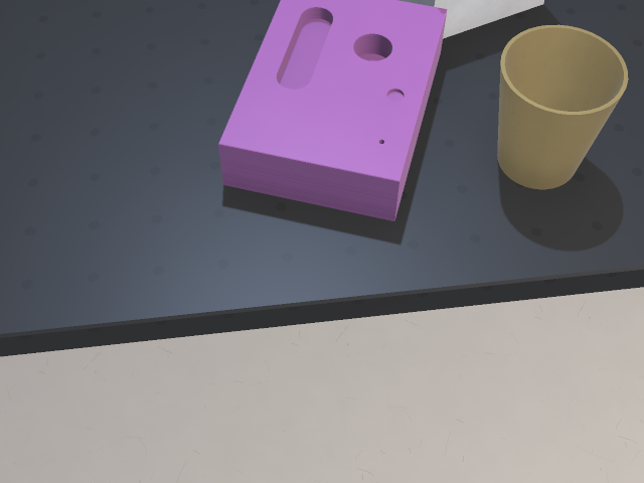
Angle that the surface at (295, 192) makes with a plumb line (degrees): 0
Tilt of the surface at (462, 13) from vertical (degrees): 0
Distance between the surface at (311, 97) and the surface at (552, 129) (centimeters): 18
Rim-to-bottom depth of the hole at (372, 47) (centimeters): 2
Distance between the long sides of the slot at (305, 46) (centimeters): 3
